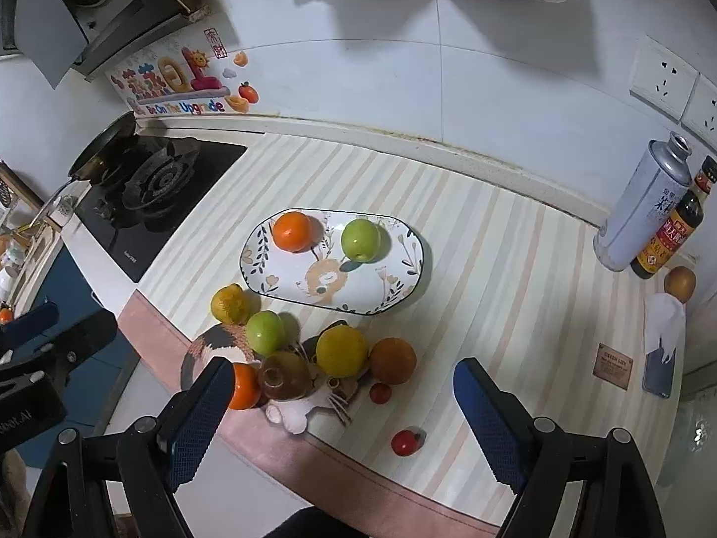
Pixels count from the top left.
the orange at (x=294, y=227) real width:
6.0 cm.
the orange at (x=294, y=227) to the floral plate at (x=321, y=277) dist:
8.2 cm.
